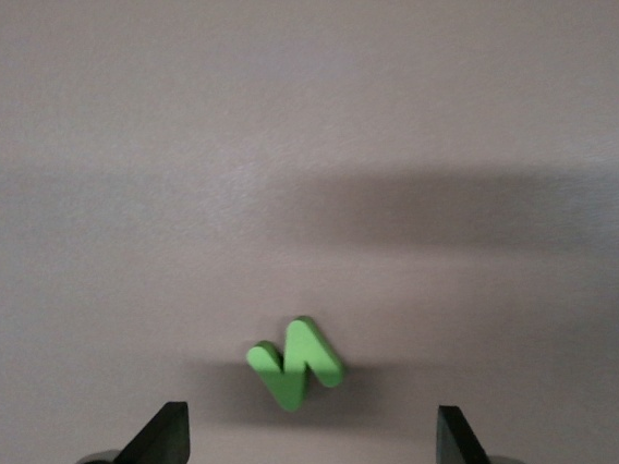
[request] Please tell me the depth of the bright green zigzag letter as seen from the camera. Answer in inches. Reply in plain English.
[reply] Maybe 6.8 in.
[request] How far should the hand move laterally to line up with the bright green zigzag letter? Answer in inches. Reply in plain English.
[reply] Around 0.1 in left.
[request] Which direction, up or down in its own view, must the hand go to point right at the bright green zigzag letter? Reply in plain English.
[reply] Up, in its own frame.
